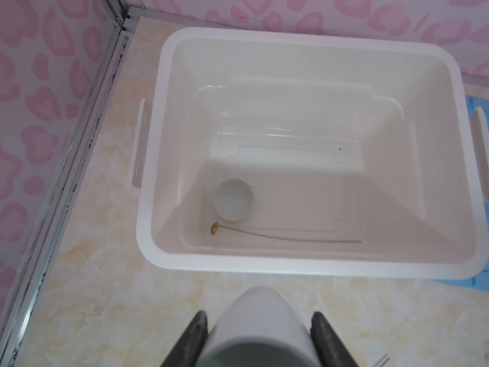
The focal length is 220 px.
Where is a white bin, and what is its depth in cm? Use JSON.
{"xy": [333, 120], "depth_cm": 36.2}
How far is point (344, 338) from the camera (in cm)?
34.4
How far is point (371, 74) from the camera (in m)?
0.277
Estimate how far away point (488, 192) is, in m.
0.220
